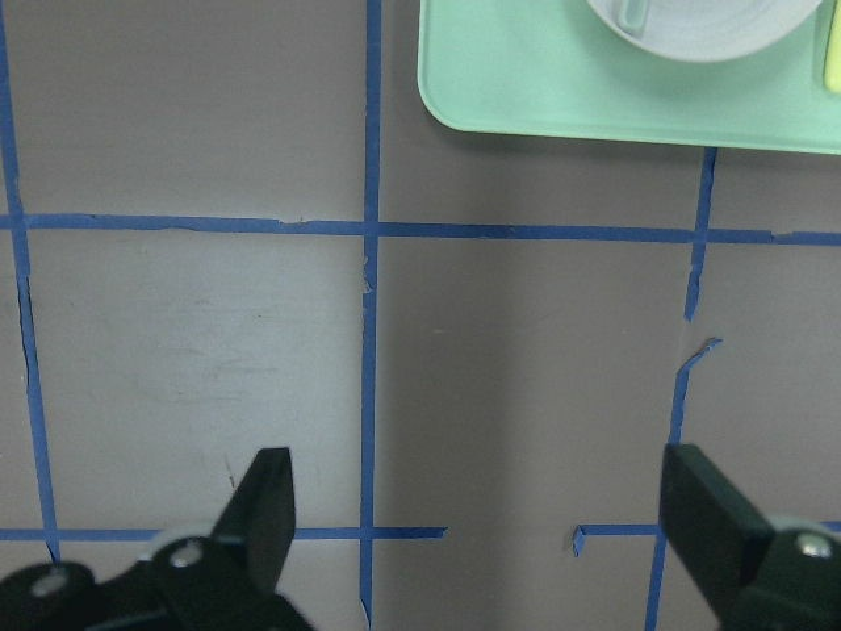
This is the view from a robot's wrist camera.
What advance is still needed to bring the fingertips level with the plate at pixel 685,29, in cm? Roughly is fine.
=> Roughly 29 cm.
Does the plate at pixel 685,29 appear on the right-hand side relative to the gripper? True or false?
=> True.
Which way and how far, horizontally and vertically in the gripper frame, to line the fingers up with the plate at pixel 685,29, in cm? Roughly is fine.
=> 15 cm to the right and 17 cm up.
